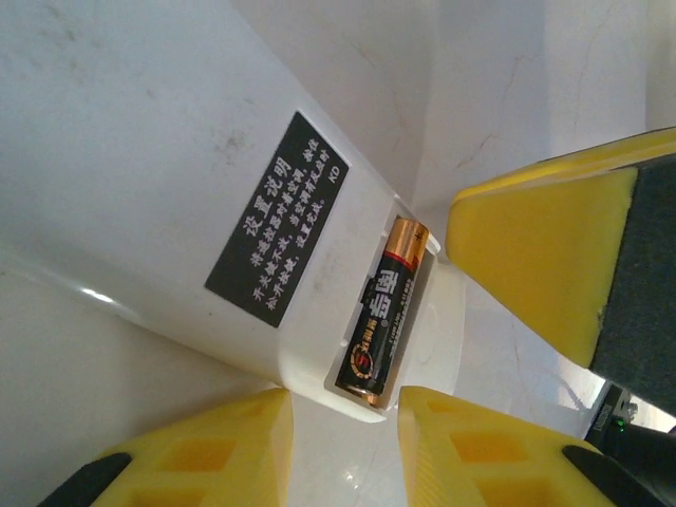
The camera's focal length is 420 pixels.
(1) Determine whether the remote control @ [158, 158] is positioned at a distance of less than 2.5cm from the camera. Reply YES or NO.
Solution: NO.
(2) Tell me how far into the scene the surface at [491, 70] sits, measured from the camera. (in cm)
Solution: Roughly 18.0cm.
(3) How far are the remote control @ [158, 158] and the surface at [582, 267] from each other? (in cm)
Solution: Roughly 7.3cm.
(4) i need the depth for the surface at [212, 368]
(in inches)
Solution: Roughly 3.4in.
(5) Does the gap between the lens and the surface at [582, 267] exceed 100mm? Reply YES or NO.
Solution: NO.
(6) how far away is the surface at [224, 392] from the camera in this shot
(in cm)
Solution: Roughly 8.8cm.
